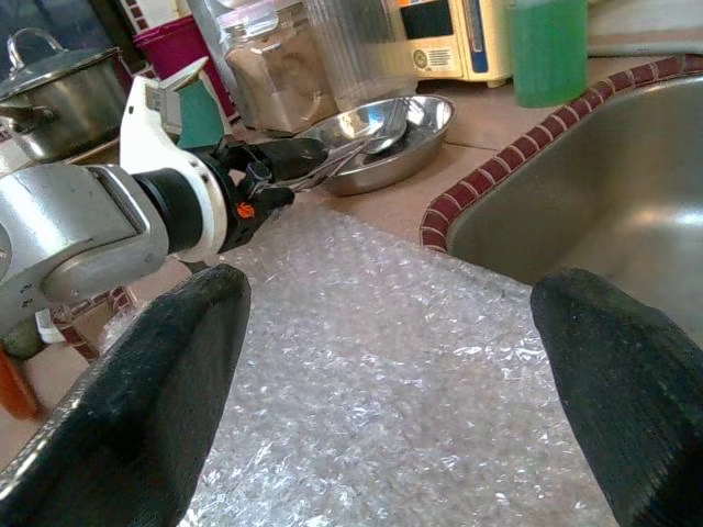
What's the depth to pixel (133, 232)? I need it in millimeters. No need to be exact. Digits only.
205

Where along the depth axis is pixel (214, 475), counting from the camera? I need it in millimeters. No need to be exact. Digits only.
166

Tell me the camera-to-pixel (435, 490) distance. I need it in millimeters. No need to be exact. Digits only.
132

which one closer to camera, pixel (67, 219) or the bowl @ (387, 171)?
pixel (67, 219)

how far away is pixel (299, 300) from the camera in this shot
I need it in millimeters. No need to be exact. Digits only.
236

